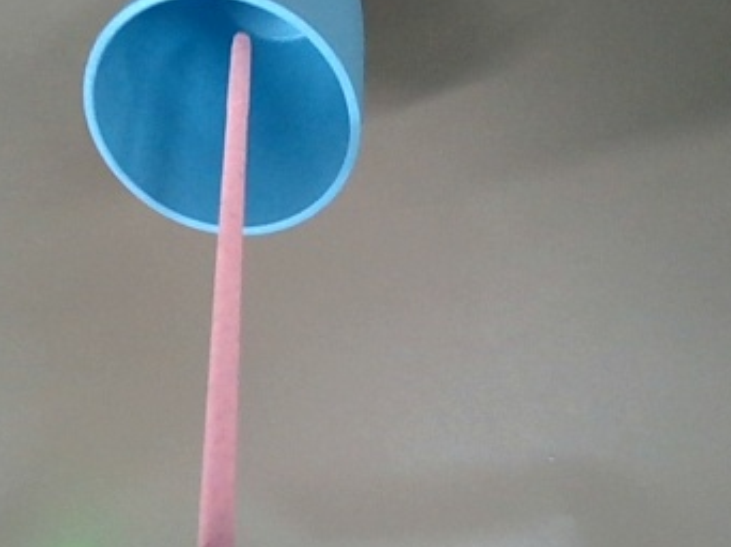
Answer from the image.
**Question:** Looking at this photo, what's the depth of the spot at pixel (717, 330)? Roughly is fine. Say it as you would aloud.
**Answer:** four hundred one millimetres

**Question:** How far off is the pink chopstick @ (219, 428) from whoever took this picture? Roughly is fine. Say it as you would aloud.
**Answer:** one hundred sixty-seven millimetres

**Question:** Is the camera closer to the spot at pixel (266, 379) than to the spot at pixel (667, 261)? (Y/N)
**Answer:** N

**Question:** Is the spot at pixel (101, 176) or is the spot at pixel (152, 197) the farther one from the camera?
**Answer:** the spot at pixel (101, 176)

